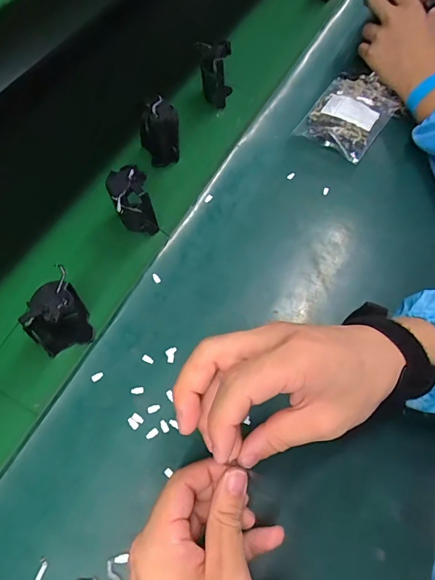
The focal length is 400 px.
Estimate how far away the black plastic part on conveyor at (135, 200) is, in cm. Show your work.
Edge pixels: (128, 164), (145, 234)
Actual size ~ 7.9 cm
Apparent size = sqrt((145 - 128)**2 + (234 - 164)**2) = 72 px
Distance = focal length * actual size / apparent size = 400 * 7.9 / 72 = 43.9 cm
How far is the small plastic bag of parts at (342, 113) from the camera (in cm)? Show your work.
Edge pixels: (374, 73), (314, 141)
Actual size ~ 12.5 cm
Apparent size = sqrt((374 - 314)**2 + (141 - 73)**2) = 91 px
Distance = focal length * actual size / apparent size = 400 * 12.5 / 91 = 54.9 cm
